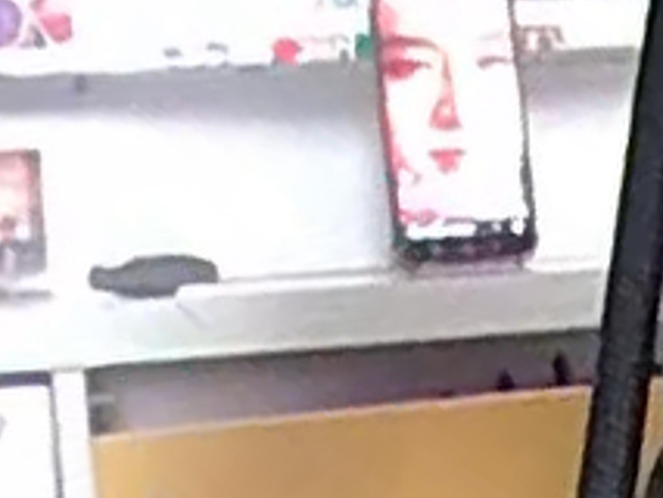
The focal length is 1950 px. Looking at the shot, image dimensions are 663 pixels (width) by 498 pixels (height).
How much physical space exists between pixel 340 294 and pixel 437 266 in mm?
149

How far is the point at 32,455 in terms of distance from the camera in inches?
31.65

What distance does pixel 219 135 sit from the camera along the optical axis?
3.796ft

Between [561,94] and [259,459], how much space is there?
17.90 inches

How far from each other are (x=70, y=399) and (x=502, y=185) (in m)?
0.306

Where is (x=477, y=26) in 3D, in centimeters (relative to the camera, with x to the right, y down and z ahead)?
(7.7, -11.6, 102.3)

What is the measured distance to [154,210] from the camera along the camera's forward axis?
3.784 feet

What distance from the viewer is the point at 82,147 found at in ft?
3.772

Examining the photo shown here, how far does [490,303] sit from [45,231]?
0.341 m

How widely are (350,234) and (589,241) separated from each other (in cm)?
21.2

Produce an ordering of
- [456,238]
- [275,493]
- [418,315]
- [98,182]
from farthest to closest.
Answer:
[98,182] → [456,238] → [418,315] → [275,493]

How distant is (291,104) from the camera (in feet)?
3.850

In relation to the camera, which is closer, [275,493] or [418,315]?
[275,493]

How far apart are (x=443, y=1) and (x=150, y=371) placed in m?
0.309

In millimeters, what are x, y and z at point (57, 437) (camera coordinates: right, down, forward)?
(-110, 76, 796)

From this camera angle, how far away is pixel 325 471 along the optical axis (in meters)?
0.626

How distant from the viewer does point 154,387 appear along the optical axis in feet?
2.633

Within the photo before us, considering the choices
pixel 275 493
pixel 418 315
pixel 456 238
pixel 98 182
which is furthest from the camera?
pixel 98 182

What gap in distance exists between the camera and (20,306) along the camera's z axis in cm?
112.9

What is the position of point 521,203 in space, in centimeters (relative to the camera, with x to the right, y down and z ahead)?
(9.9, -2.4, 101.6)

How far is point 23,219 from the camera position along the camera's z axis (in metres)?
1.150

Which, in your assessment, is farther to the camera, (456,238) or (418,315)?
(456,238)
